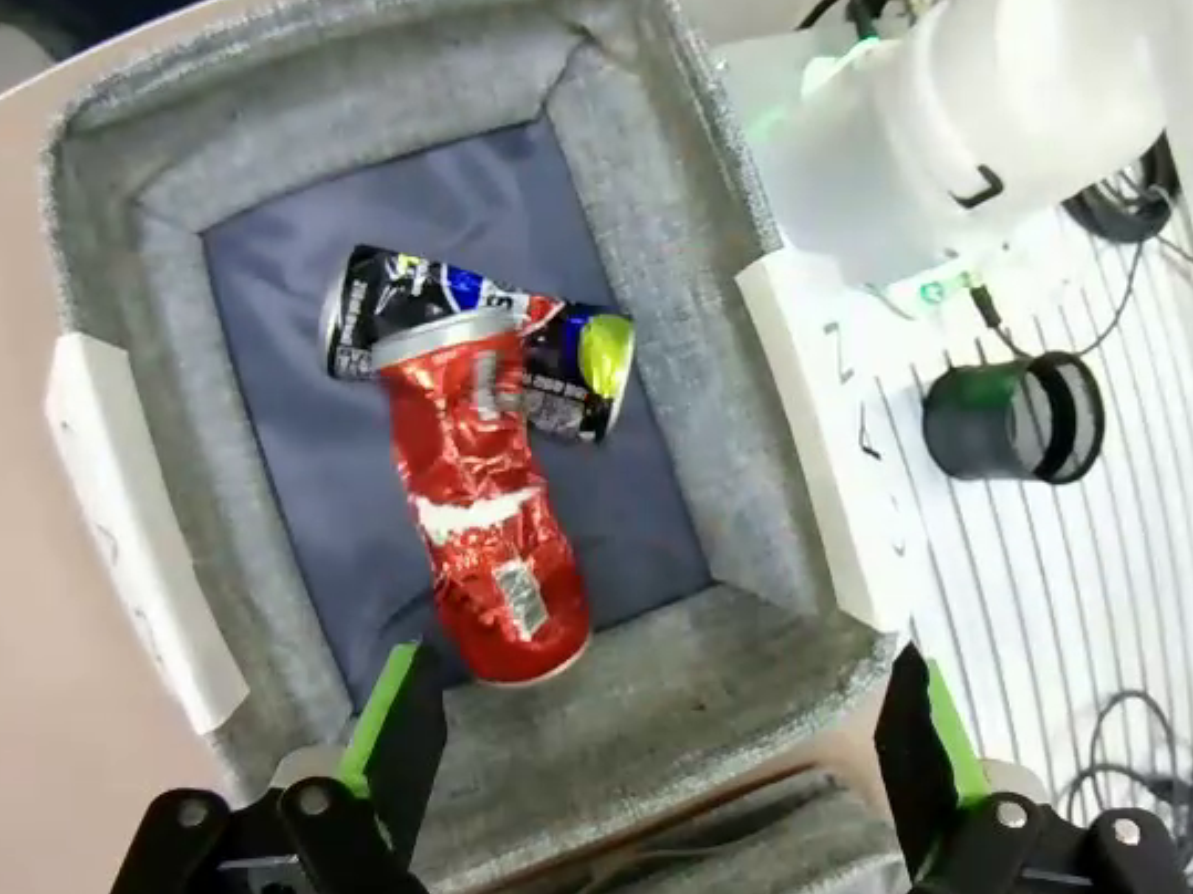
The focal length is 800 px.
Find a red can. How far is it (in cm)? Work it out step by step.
Position in the image: (510, 598)
Endpoints: (439, 320), (528, 681)
Apparent size = sqrt((528 - 439)^2 + (681 - 320)^2) = 372 px
Actual size ≈ 12.9 cm
Distance = focal length * actual size / apparent size = 800 * 12.9 / 372 = 27.7 cm
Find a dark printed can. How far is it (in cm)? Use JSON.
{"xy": [581, 344], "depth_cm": 28.5}
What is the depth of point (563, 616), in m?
0.282
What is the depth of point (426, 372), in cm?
25.0
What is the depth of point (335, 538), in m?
0.314
